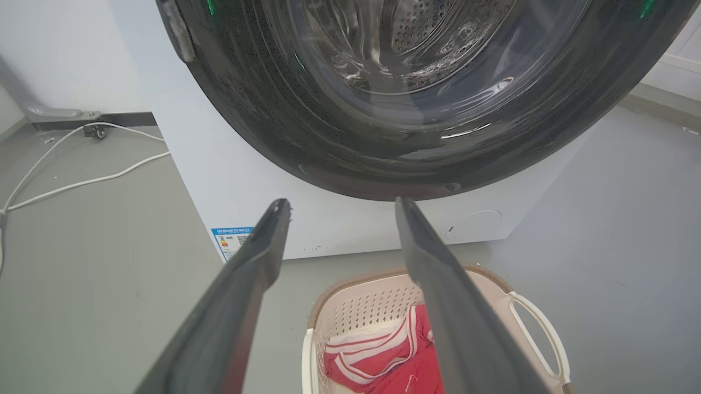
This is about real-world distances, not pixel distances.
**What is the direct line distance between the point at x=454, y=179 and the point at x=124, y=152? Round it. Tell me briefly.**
It comes to 0.96 metres.

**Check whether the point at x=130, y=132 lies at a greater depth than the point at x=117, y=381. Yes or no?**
Yes

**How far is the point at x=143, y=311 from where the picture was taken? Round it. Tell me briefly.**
I'd say 0.48 metres.

